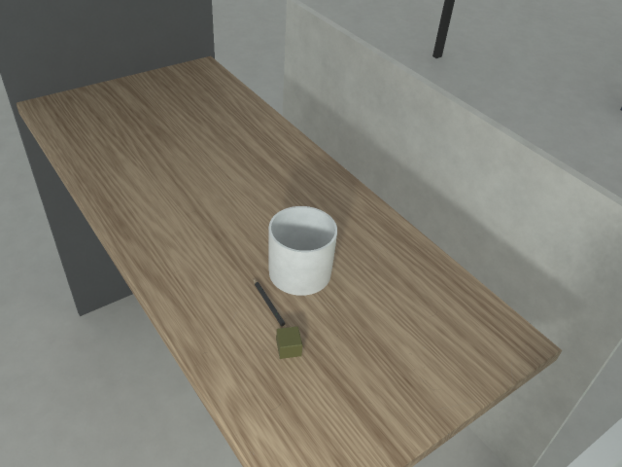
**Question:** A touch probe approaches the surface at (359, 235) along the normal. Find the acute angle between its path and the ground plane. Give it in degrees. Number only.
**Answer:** 90

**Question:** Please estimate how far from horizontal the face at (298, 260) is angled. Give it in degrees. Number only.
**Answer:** 90

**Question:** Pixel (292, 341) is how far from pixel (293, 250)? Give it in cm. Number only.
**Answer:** 14

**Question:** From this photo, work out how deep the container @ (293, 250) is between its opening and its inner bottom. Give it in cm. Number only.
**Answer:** 10

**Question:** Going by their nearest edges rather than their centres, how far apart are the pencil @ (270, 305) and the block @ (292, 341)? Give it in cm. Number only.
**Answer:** 2

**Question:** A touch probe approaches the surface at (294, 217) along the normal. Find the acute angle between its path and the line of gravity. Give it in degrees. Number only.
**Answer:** 90

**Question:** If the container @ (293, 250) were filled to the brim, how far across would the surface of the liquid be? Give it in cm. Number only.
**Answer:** 10

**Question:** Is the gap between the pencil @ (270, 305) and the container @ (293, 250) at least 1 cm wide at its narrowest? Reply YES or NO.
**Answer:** YES

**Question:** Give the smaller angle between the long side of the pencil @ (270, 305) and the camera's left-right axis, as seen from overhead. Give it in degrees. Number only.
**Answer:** 61

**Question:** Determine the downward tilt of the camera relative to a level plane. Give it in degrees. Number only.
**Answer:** 42

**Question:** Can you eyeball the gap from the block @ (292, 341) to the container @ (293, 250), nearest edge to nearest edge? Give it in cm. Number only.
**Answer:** 9

